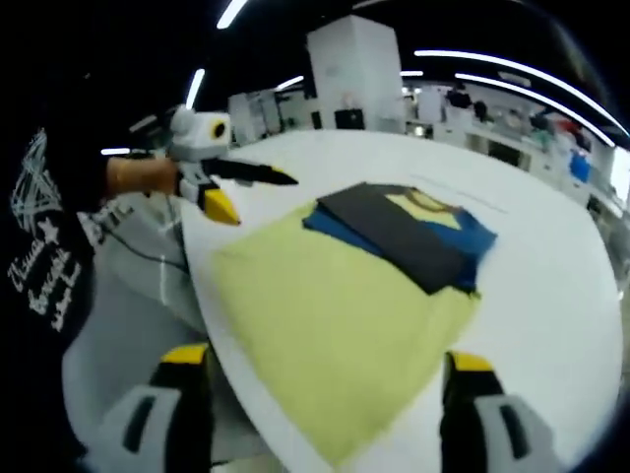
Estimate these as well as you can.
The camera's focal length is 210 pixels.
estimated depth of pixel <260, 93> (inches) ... 173.3
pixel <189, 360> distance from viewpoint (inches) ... 3.0
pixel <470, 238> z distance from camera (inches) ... 10.9
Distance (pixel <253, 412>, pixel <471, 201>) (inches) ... 21.7
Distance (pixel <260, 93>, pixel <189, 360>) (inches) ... 261.9
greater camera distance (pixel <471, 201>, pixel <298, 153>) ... pixel <298, 153>
